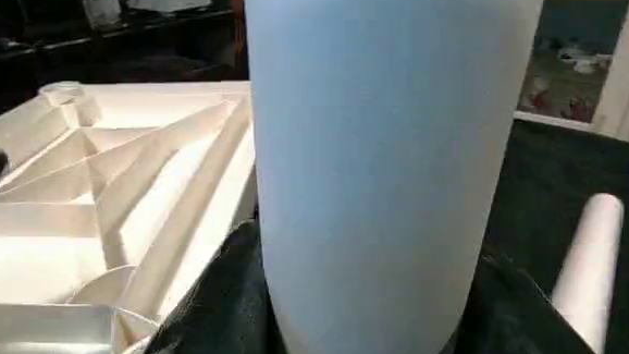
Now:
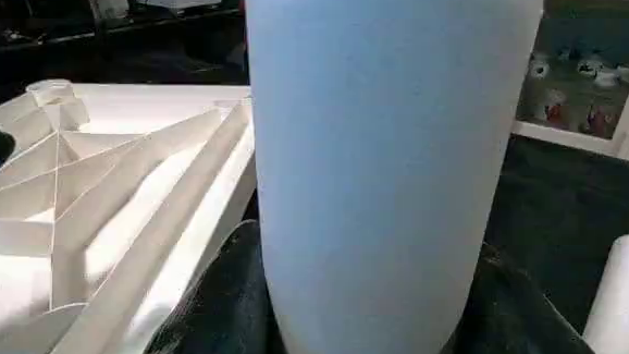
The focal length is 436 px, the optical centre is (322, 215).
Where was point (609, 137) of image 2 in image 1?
[590, 121]
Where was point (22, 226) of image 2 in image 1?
[66, 207]
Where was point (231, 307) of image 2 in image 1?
on the gripper
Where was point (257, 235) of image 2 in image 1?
on the gripper
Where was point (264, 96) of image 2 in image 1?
on the gripper
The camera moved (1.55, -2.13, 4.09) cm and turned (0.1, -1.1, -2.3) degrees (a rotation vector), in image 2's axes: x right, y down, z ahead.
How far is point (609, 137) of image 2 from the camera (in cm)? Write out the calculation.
Same point in image 1: (590, 121)
Lens distortion: small
With the camera's turn undone = (590, 121) rotated by (-0.1, 1.1, 2.3) degrees = (605, 132)
Parallax in y = 132 - 137 = -5 px, too small to triangulate
Depth ~ 104.6 cm
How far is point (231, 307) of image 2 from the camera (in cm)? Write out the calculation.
Same point in image 1: it moves with the camera, so can't triangulate
Depth ~ 6.1 cm
